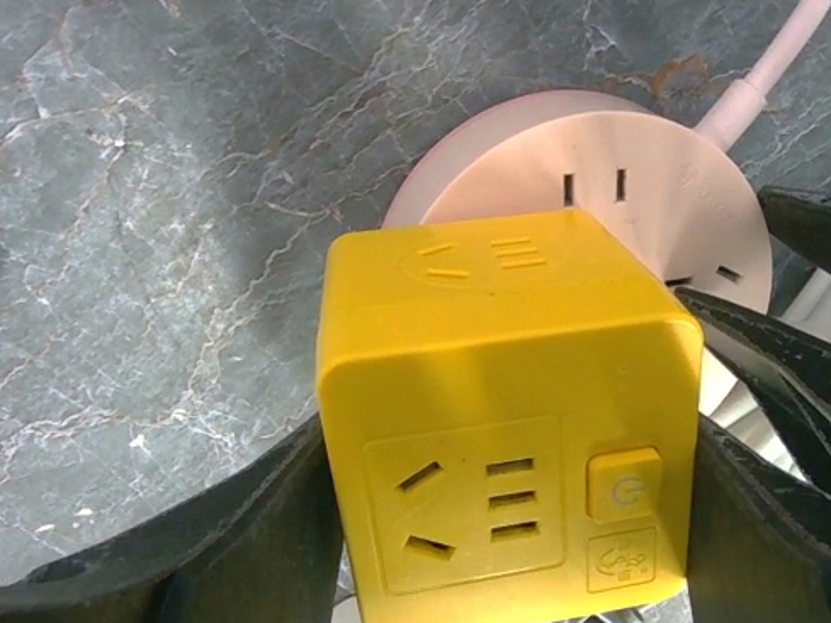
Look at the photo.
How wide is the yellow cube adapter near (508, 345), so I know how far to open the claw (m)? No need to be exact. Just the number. 0.06
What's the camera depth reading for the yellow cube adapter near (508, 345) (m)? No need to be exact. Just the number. 0.11
